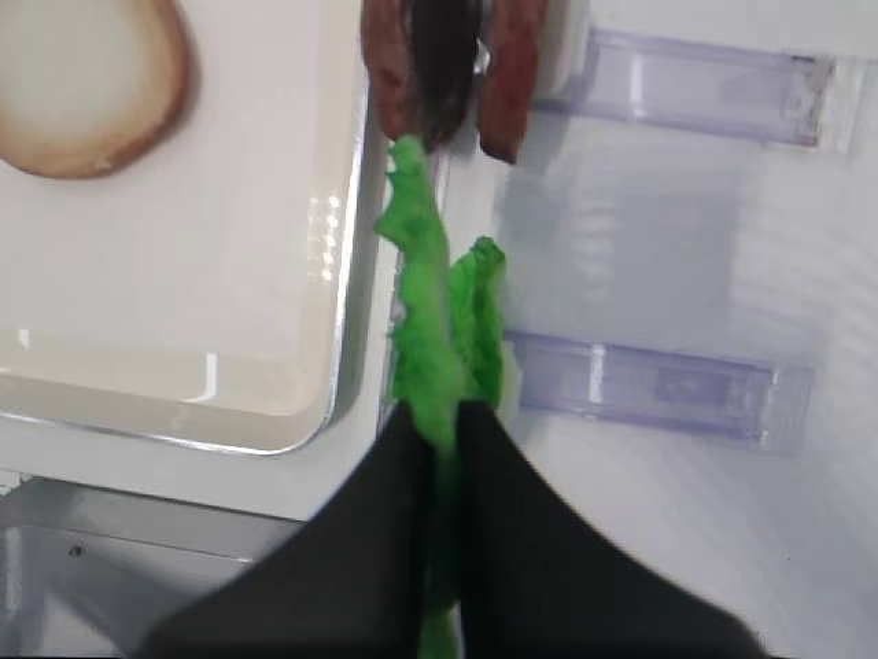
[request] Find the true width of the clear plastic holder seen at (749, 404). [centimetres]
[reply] That'd be about 3.3 cm.
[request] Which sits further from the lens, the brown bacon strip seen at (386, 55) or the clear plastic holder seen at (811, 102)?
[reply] Farther: the clear plastic holder
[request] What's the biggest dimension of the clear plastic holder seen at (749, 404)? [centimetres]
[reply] I'd put the clear plastic holder seen at (749, 404) at 12.2 cm.
